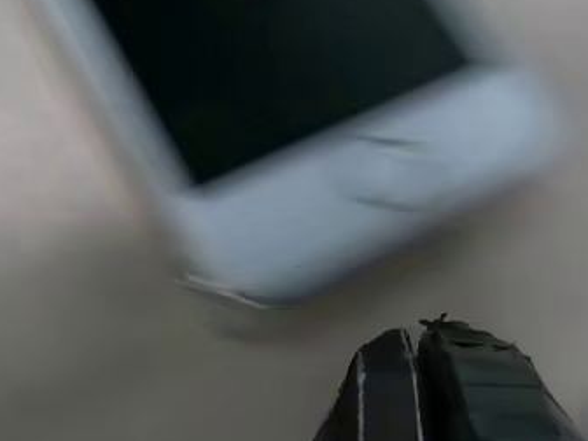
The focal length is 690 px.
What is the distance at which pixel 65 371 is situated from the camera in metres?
0.094

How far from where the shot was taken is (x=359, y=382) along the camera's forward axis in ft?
0.233

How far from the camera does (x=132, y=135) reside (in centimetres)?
9.9

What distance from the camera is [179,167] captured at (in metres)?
0.097

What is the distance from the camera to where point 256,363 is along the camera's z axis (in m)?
0.095

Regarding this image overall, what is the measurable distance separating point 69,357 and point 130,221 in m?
0.021

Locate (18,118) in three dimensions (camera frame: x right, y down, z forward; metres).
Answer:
(-0.040, -0.015, 0.106)

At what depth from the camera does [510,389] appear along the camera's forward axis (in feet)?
0.223

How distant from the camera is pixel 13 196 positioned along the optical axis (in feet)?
0.335

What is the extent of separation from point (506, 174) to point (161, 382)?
61 mm

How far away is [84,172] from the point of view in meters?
0.104

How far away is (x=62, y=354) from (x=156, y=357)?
13 millimetres

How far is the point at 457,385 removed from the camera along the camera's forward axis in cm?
6.8

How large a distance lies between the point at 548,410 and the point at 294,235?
42mm

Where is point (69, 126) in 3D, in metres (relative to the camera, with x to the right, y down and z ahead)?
(-0.033, -0.013, 0.106)

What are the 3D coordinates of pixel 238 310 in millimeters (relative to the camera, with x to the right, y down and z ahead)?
(-8, 13, 98)
